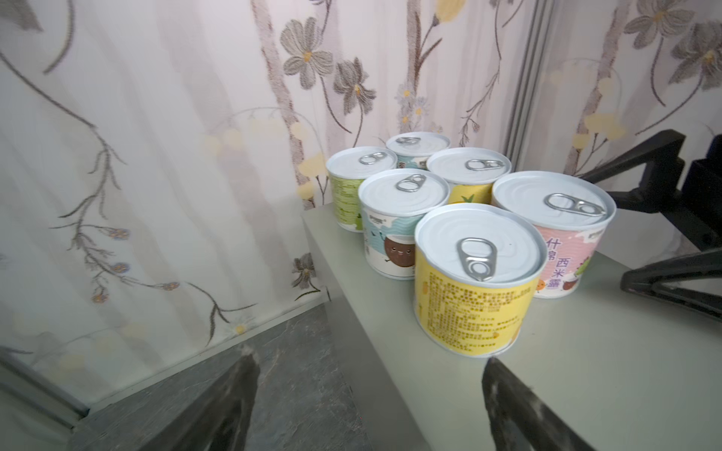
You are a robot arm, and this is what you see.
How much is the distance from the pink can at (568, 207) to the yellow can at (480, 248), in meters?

0.077 metres

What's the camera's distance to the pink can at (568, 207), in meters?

0.173 metres

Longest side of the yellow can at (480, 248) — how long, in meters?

0.095 metres

